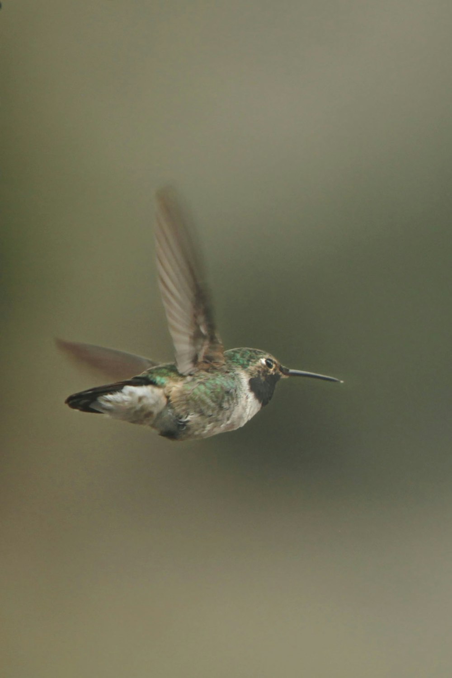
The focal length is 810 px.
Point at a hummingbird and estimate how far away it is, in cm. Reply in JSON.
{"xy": [197, 354], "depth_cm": 24.6}
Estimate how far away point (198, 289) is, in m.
0.225
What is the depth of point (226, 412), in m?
0.248
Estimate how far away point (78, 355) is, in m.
0.270
